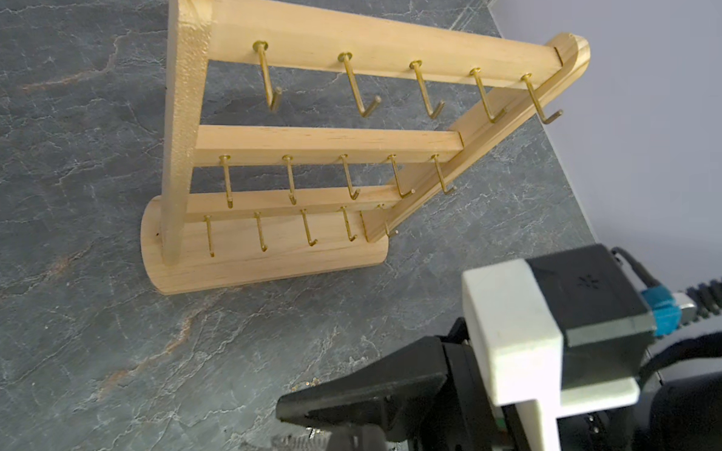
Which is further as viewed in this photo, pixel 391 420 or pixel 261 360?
pixel 261 360

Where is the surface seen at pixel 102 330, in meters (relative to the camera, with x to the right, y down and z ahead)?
(-0.215, 0.082, 0.332)

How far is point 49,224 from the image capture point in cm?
34.1

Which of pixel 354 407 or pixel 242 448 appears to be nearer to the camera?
pixel 354 407

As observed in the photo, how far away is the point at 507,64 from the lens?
0.754 feet

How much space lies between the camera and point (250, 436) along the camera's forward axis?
0.353m

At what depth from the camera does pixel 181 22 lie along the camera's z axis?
0.145 m

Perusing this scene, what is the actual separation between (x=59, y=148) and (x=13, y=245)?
0.091 m

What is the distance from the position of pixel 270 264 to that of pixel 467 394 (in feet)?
0.860

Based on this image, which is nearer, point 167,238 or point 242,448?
point 167,238

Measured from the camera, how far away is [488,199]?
1.917 feet

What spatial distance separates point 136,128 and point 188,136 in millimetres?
248

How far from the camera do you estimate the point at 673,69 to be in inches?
23.42

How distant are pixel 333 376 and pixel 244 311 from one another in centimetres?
10.5

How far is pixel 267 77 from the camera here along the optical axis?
164 millimetres

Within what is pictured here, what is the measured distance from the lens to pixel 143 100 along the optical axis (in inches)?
16.32

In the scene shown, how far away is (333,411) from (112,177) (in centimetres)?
31.7

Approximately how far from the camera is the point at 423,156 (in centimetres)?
31.6

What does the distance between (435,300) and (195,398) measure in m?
0.273

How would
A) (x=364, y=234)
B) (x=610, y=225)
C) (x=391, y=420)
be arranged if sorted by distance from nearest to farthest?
(x=391, y=420) < (x=364, y=234) < (x=610, y=225)

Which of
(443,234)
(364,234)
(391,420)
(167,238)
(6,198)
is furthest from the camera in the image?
(443,234)

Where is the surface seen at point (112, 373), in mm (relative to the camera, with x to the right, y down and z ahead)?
(-202, 112, 325)

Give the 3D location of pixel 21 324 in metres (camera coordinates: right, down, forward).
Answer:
(-0.266, 0.073, 0.310)
